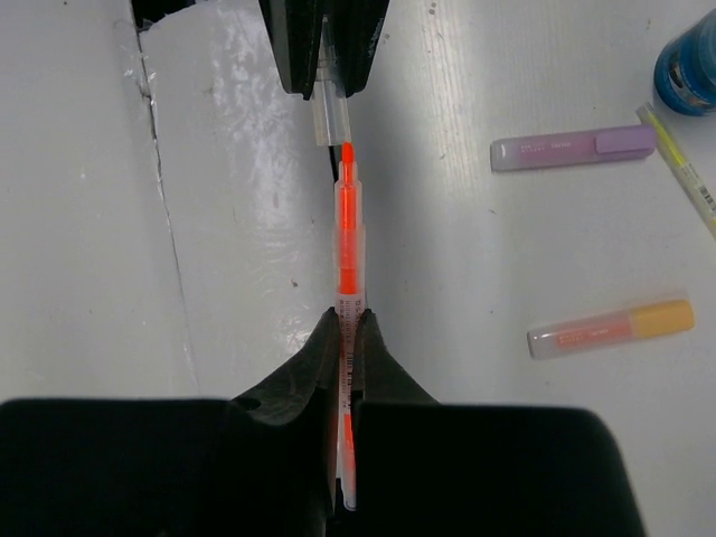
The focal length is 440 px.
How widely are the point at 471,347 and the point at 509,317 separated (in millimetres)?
39

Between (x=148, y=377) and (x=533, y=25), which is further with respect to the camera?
(x=148, y=377)

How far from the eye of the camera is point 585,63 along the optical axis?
1.082ft

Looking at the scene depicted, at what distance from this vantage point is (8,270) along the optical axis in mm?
397

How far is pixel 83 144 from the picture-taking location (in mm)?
377

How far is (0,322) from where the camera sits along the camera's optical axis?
40.4 centimetres

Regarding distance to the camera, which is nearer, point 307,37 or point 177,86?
point 307,37

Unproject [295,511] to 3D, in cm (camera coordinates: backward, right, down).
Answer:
(-6.1, -1.0, 3.4)

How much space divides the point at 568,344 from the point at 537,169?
0.452 feet

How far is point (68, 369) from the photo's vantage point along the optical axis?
1.317 ft

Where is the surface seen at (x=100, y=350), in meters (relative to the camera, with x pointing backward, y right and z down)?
(-0.396, -0.244, 0.078)

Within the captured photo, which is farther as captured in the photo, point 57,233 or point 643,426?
point 57,233

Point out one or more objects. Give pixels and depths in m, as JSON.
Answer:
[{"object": "orange pen", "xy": [347, 225], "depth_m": 0.130}]

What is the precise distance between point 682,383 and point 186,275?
41.6 cm

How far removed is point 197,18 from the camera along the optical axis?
13.95 inches

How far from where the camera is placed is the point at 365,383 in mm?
86

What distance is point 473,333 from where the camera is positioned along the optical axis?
0.36 m

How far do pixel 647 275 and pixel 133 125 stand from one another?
17.21 inches
